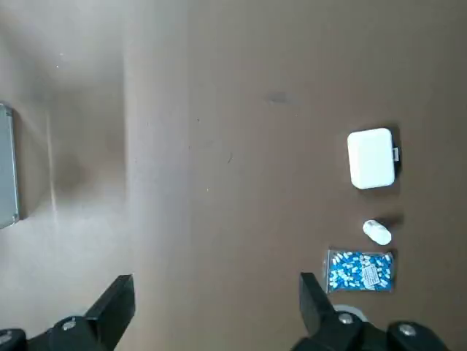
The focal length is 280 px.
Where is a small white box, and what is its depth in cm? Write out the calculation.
Position in the image: (371, 158)
Endpoints: (368, 130), (374, 187)
Apparent size = √((374 − 368)² + (187 − 130)²) = 57 px
Physical size ≈ 10.5 cm
Distance from the camera = focal length × physical size ÷ apparent size = 280 × 10.5 ÷ 57 = 51.6 cm
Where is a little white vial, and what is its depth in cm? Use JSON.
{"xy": [377, 232], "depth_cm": 52.6}
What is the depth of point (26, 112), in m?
0.572
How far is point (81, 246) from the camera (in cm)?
60.8
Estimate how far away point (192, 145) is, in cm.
56.5
